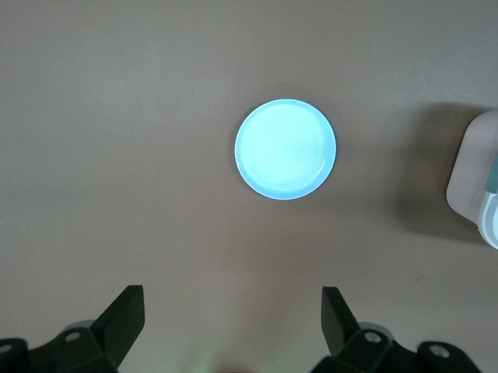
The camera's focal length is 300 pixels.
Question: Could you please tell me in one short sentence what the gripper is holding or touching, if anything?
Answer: The gripper doesn't appear to be holding or touching anything.

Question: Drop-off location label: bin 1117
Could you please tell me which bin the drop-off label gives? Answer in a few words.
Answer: Bin 1117

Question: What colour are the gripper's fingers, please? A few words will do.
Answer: Black

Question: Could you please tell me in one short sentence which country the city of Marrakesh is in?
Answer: Marrakesh is in Morocco.

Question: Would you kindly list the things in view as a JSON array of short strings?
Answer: ["round light blue disc or plate", "white object with rounded corners and a blue part", "two black gripper fingers", "plain greyish surface"]

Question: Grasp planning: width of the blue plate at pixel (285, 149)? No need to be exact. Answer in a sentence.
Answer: That'd be about 187 millimetres.

